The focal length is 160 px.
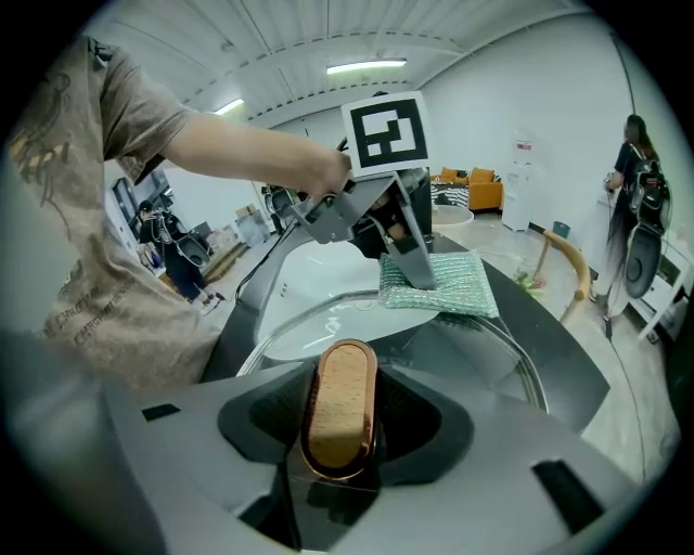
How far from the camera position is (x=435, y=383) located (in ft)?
0.216

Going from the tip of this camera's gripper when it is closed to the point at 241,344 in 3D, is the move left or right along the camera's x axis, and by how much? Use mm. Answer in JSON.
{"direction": "left", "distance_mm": 160}

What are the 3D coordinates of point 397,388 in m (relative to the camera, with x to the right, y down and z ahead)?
(0.026, 0.054, 0.073)

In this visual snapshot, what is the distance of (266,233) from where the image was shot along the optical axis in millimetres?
3732

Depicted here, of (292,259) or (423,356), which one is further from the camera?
(292,259)

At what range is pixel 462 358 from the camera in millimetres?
134

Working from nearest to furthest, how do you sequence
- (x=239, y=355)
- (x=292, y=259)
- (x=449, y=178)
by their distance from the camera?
(x=239, y=355), (x=292, y=259), (x=449, y=178)

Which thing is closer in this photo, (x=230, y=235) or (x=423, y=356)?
(x=423, y=356)

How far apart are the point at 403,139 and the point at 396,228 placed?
2.88 inches

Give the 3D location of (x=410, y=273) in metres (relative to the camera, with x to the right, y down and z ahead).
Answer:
(0.065, -0.009, 0.160)

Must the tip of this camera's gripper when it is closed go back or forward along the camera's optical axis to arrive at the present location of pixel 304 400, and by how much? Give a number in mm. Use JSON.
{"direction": "back", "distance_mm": 26}

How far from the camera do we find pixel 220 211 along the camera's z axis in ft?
10.413

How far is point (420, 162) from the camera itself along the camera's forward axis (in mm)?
95

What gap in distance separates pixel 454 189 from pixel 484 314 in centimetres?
303.2

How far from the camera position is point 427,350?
15.1 centimetres

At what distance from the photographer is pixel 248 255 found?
3.323 metres

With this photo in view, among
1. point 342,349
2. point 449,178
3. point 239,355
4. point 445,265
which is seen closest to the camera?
point 342,349

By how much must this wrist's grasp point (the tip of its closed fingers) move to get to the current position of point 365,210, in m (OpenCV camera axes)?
(0.022, -0.111, 0.018)

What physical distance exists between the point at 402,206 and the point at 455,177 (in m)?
3.681

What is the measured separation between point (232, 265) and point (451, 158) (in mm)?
5159

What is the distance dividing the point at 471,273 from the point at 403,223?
0.101 metres

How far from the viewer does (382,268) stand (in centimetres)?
20.0

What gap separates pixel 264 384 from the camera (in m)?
0.065

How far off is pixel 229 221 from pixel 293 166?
4.483 metres

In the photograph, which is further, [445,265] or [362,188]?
[445,265]

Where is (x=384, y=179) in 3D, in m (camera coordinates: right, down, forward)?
(0.028, -0.078, 0.109)

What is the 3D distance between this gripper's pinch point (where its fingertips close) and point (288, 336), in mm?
122
